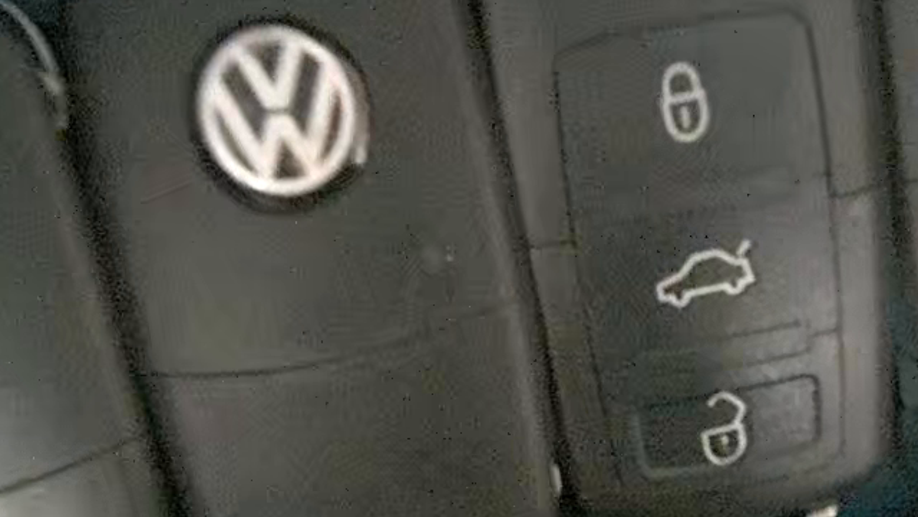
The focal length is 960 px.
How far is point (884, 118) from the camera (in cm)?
8.2
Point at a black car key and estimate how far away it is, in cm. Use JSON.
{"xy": [284, 127], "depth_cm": 7.3}
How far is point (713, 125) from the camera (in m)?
0.078
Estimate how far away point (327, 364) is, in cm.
7.8
